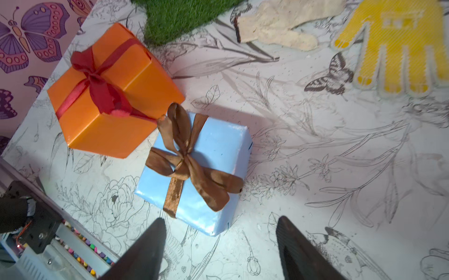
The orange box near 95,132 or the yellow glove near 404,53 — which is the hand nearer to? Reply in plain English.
The closer one is the orange box.
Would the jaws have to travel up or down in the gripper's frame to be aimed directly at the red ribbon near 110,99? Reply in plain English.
To aim directly at the red ribbon near 110,99, the end effector must shift, in its own frame, up.
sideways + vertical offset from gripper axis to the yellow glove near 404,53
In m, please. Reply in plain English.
Move 0.288 m to the right and 0.088 m up.
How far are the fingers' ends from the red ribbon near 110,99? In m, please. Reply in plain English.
Around 0.219 m, I'd say.
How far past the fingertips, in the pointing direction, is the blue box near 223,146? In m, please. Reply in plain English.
Roughly 0.117 m.
